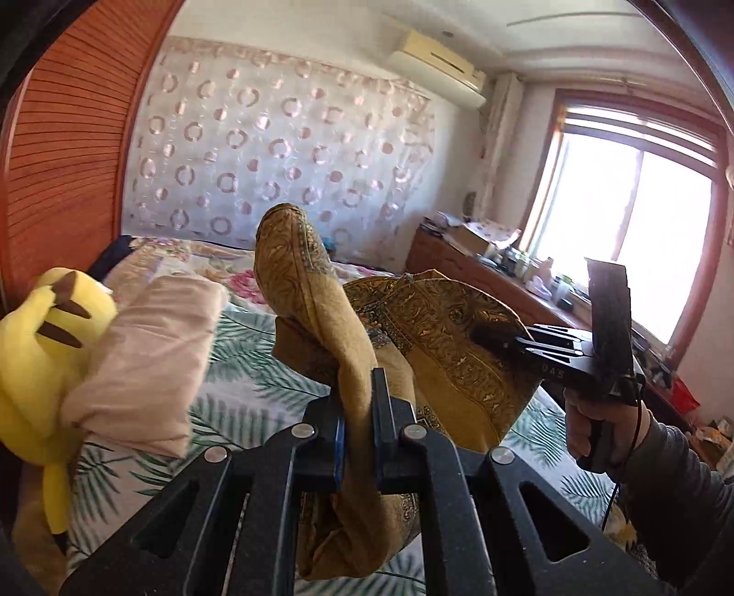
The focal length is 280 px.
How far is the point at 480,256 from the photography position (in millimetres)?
1756

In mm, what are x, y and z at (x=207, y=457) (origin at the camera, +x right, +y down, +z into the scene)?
(-41, 40, 61)

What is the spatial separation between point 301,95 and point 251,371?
1.944 metres

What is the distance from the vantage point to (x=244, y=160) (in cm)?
159.7

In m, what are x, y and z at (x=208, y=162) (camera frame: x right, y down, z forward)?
(-1.000, -0.973, 1.508)

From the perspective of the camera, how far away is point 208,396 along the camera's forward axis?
0.238 m

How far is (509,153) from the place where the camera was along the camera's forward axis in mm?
1812

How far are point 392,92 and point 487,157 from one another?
0.913 metres

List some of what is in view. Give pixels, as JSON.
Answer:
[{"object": "mustard cloth", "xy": [441, 321]}]

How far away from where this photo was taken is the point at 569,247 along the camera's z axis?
152.8 centimetres

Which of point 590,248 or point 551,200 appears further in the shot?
point 551,200

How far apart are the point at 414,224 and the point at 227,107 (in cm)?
171.4

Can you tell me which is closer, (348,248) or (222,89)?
(222,89)

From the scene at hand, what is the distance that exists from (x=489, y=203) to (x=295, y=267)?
2.331 meters

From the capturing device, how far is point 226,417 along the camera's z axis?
225mm

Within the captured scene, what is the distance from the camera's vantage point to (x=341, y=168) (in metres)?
1.855

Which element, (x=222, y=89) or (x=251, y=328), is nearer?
(x=251, y=328)

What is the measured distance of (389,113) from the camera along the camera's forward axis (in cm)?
172.8
